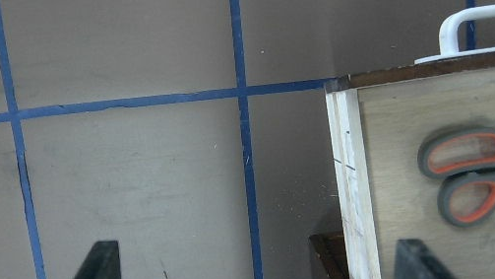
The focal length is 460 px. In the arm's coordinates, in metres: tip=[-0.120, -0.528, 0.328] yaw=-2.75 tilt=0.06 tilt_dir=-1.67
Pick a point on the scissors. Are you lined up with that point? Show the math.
Scissors: pixel (482, 166)
Spot straight below the gripper: (233, 123)
Offset right in the image ≈ 0.195 m
Offset up in the image ≈ -0.023 m
Image right, in the arm's axes = (cos(yaw), sin(yaw)) = (cos(-2.75), sin(-2.75)) = (-0.924, -0.382)
Image up, in the arm's axes = (-sin(yaw), cos(yaw)) = (0.382, -0.924)
Move = offset right × image right + offset up × image up = 0.195 × (-0.924, -0.382) + (-0.023) × (0.382, -0.924) = (-0.189, -0.053) m
Target = tip + move = (-0.120, -0.528) + (-0.189, -0.053) = (-0.309, -0.581) m
Distance to move = √((-0.189)² + (-0.053)²) = 0.196 m
Lined up (within 0.02 m)? 0.196 ≥ 0.02, so no
